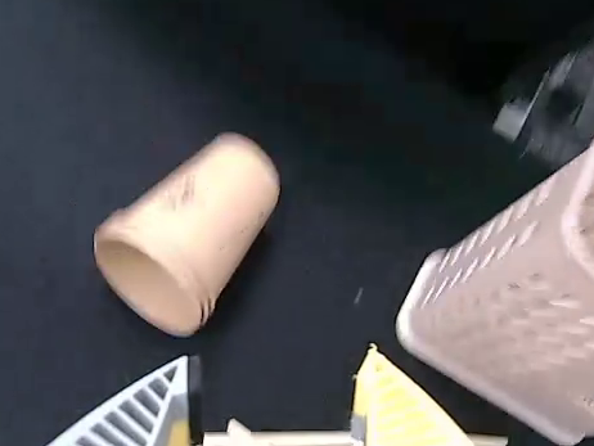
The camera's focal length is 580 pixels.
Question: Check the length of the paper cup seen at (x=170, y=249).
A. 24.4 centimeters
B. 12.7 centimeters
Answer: B

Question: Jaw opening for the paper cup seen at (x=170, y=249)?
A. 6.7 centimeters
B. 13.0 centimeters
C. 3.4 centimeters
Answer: A

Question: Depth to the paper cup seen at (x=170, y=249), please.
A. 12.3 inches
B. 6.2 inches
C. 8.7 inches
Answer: A

